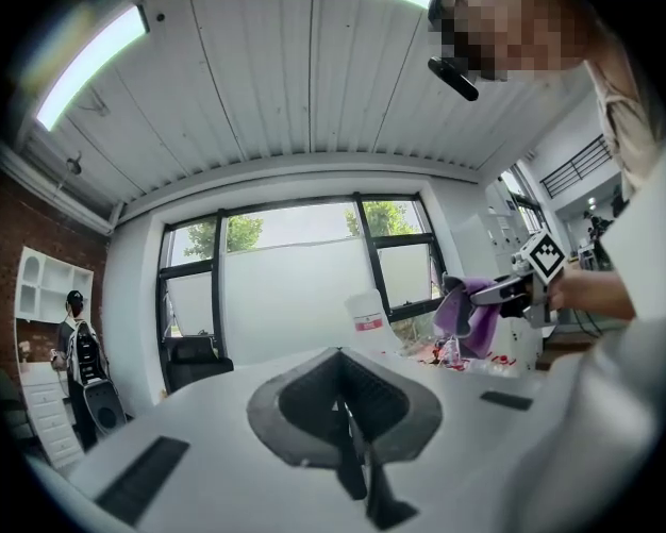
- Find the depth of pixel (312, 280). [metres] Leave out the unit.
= 1.68
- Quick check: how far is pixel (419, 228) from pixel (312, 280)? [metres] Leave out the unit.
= 1.57
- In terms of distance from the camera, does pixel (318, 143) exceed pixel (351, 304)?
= yes
